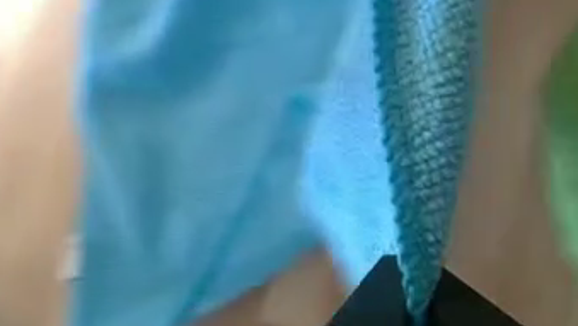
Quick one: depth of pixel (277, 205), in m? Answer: Its depth is about 0.250 meters.
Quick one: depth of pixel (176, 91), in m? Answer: Its depth is about 0.279 meters.
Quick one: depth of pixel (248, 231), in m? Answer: Its depth is about 0.252 meters.
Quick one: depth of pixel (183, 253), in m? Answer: Its depth is about 0.259 meters.
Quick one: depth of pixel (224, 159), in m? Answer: Its depth is about 0.264 meters.
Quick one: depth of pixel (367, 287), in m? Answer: Its depth is about 0.087 meters.
